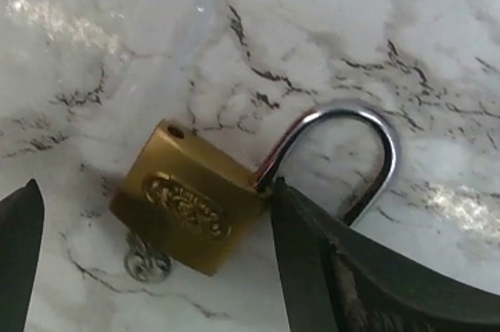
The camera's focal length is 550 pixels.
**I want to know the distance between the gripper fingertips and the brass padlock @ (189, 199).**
About 0.4 in straight-line.

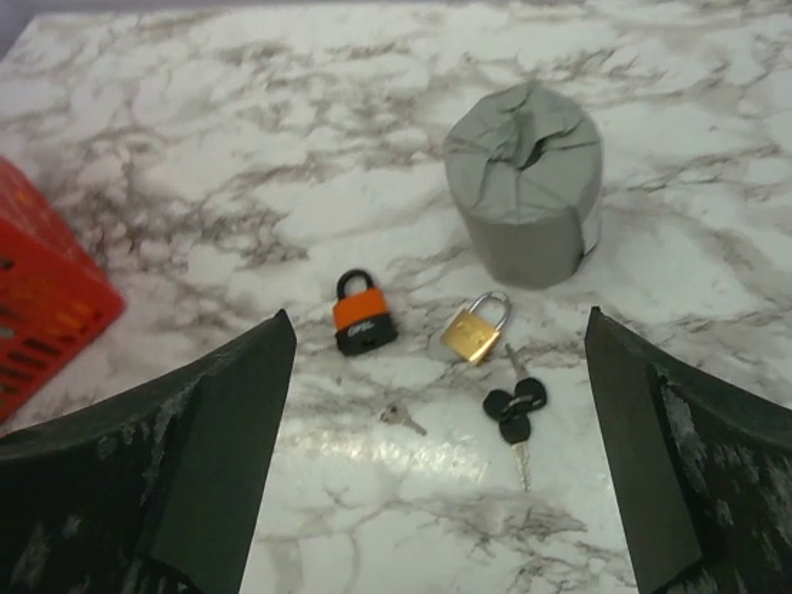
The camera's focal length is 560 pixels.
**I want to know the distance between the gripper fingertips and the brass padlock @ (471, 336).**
About 10.9 in straight-line.

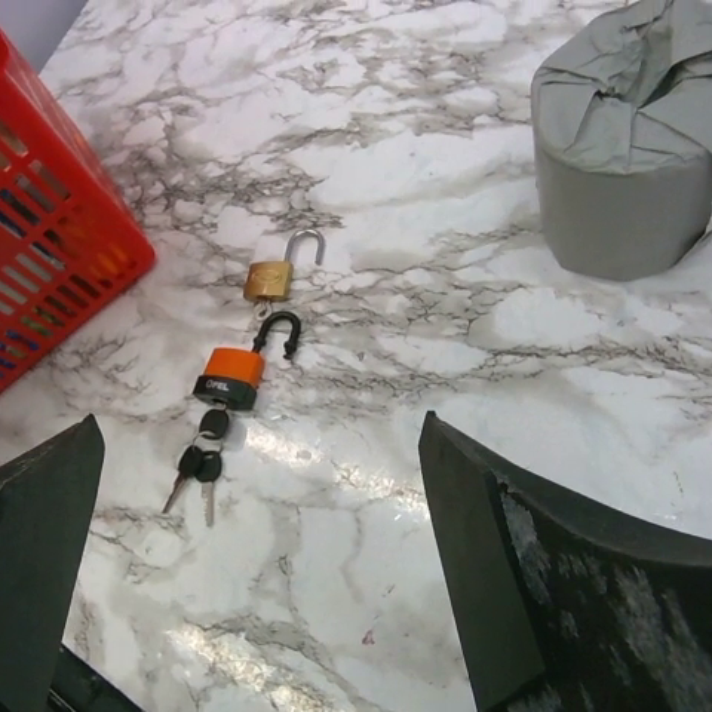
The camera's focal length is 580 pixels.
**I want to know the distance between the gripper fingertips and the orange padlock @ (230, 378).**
About 10.9 in straight-line.

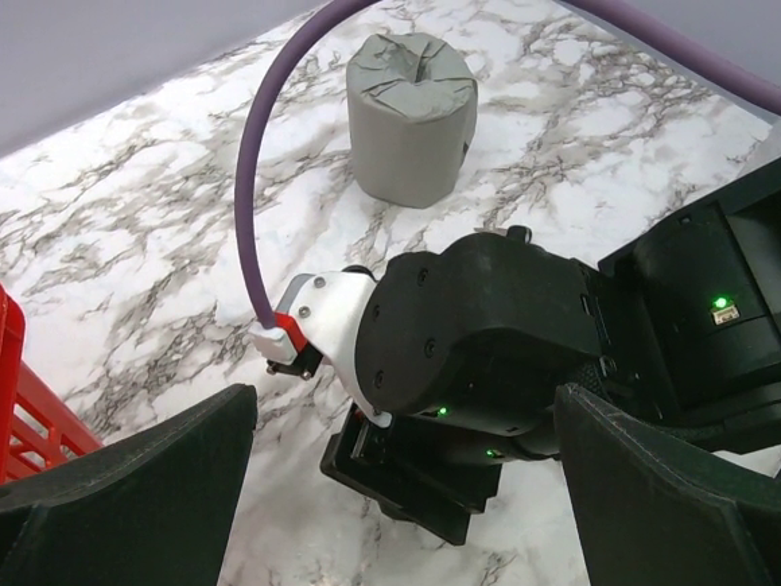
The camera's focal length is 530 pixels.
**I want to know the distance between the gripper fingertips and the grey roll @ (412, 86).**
About 13.6 in straight-line.

